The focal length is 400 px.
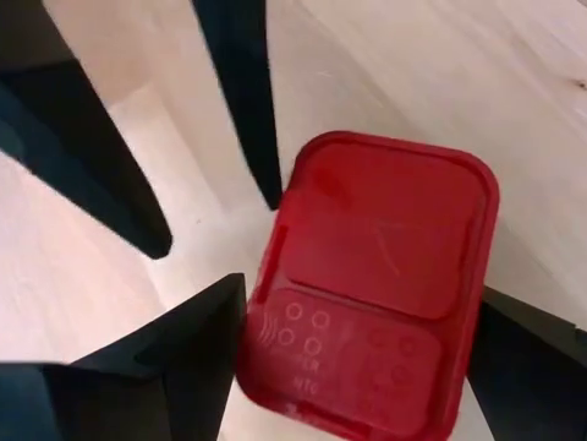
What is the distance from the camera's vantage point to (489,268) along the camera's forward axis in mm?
162

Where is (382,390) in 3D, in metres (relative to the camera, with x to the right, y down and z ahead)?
(0.018, 0.034, 0.079)

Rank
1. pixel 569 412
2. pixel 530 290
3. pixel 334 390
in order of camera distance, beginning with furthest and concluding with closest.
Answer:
1. pixel 530 290
2. pixel 334 390
3. pixel 569 412

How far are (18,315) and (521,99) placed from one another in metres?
0.274

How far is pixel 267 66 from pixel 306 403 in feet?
0.247

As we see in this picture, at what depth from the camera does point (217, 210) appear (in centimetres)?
20.0

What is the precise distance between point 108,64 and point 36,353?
0.571 feet

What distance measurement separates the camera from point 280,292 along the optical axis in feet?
0.296

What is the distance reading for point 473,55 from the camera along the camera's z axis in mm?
194

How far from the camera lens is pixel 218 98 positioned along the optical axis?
0.222m

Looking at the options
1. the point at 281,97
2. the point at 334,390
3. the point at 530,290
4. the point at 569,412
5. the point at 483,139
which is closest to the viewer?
the point at 569,412

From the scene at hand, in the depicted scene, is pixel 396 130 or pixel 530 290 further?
pixel 396 130

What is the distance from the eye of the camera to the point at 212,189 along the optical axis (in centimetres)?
20.5

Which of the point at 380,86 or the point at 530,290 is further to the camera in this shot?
the point at 380,86

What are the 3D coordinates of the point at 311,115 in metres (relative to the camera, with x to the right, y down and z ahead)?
(0.009, -0.054, 0.205)

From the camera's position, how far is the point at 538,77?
0.182 metres

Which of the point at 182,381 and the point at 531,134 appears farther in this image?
the point at 531,134

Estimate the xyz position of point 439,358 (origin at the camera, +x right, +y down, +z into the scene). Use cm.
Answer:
(2.9, 2.7, 7.8)

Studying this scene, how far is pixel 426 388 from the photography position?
0.077m

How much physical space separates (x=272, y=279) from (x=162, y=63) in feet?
0.649

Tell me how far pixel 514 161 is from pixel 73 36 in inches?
11.05

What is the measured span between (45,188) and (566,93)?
276 mm

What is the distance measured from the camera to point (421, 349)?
79 mm
